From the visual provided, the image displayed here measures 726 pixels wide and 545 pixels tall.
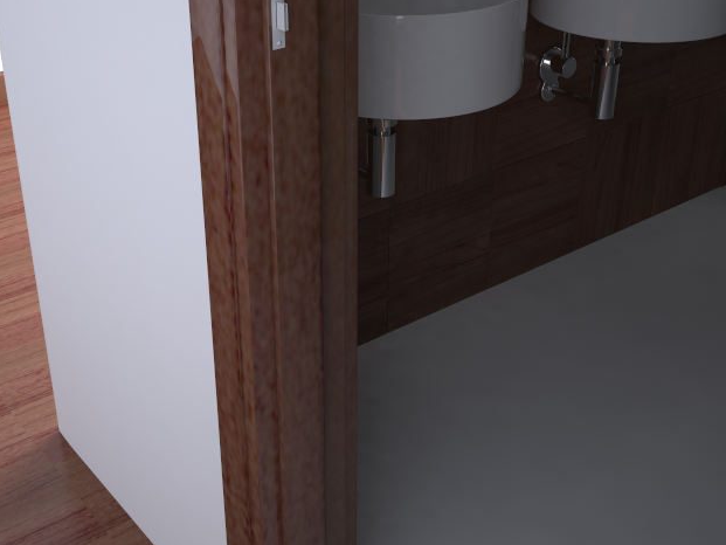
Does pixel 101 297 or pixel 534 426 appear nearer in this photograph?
pixel 101 297

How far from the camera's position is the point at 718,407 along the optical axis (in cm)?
216

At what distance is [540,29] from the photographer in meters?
2.31

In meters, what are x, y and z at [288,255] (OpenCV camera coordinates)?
(-0.08, -0.02, 1.12)

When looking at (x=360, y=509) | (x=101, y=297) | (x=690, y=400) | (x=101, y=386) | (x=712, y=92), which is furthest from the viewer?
(x=712, y=92)

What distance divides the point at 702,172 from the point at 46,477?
1.99 m

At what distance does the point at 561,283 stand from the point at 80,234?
1.35m

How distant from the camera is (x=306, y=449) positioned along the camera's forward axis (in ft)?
4.16

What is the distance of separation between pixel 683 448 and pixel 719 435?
3.5 inches

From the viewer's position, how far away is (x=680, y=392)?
2.20m

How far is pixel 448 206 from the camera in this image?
2342 millimetres

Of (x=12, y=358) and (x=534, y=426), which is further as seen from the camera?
(x=12, y=358)

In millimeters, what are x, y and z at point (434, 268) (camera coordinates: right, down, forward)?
(162, -10, 2392)

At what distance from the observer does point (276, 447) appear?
1248 millimetres

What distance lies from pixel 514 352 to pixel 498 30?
905mm

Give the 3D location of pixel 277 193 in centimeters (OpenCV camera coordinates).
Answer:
(-9, -8, 108)

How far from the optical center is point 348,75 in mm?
1121

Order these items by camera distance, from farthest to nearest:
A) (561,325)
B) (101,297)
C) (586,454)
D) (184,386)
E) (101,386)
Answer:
(561,325) → (586,454) → (101,386) → (101,297) → (184,386)

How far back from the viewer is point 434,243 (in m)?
2.36

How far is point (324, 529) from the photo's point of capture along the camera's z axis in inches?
53.2

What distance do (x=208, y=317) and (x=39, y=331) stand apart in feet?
3.82

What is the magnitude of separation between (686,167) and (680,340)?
73cm

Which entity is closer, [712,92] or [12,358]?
[12,358]
